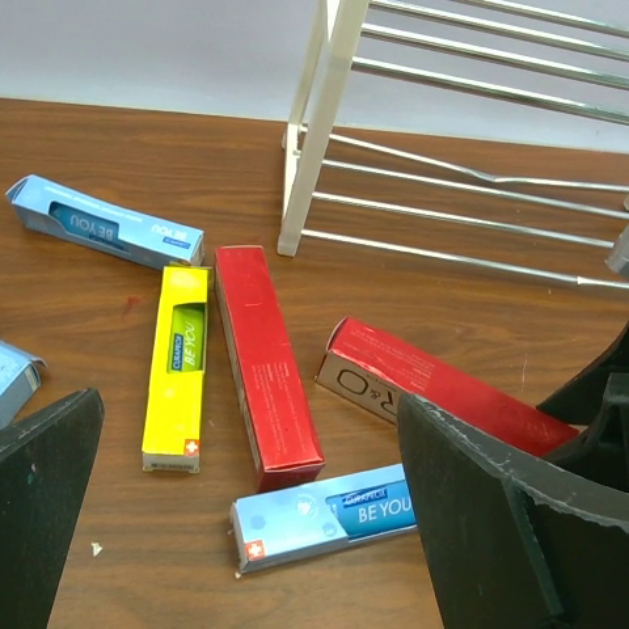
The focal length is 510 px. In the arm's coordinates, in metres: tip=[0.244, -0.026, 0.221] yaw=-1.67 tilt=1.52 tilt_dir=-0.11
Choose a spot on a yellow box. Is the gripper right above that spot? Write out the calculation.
Yellow box: at (178, 363)
Where the gripper would land: (207, 573)
Gap right in the image ≈ -0.031 m
Gap up in the image ≈ 0.130 m
Image right, in the arm's axes = (cos(yaw), sin(yaw)) = (cos(-1.67), sin(-1.67)) = (-0.099, -0.995)
Image up, in the arm's axes = (-sin(yaw), cos(yaw)) = (0.995, -0.099)
Move = gap right × image right + gap up × image up = -0.031 × (-0.099, -0.995) + 0.130 × (0.995, -0.099) = (0.132, 0.018) m
New position = tip + move = (0.244, -0.026) + (0.132, 0.018) = (0.376, -0.008) m
Distance to move = √(0.132² + 0.018²) = 0.133 m
Lined up (within 0.02 m)? 0.133 ≥ 0.02, so no
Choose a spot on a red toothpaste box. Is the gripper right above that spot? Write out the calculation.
Red toothpaste box: at (370, 366)
Where the gripper would land: (207, 573)
Gap right in the image ≈ 0.106 m
Gap up in the image ≈ 0.130 m
Image right, in the arm's axes = (cos(yaw), sin(yaw)) = (cos(-1.67), sin(-1.67)) = (-0.099, -0.995)
Image up, in the arm's axes = (-sin(yaw), cos(yaw)) = (0.995, -0.099)
Move = gap right × image right + gap up × image up = 0.106 × (-0.099, -0.995) + 0.130 × (0.995, -0.099) = (0.119, -0.118) m
New position = tip + move = (0.244, -0.026) + (0.119, -0.118) = (0.363, -0.144) m
Distance to move = √(0.119² + (-0.118)²) = 0.168 m
Lined up (within 0.02 m)? 0.168 ≥ 0.02, so no
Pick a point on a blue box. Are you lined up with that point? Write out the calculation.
Blue box: at (50, 209)
Where the gripper would land: (207, 573)
Gap right in the image ≈ -0.153 m
Gap up in the image ≈ 0.267 m
Image right, in the arm's axes = (cos(yaw), sin(yaw)) = (cos(-1.67), sin(-1.67)) = (-0.099, -0.995)
Image up, in the arm's axes = (-sin(yaw), cos(yaw)) = (0.995, -0.099)
Move = gap right × image right + gap up × image up = -0.153 × (-0.099, -0.995) + 0.267 × (0.995, -0.099) = (0.281, 0.126) m
New position = tip + move = (0.244, -0.026) + (0.281, 0.126) = (0.525, 0.100) m
Distance to move = √(0.281² + 0.126²) = 0.308 m
Lined up (within 0.02 m)? 0.308 ≥ 0.02, so no
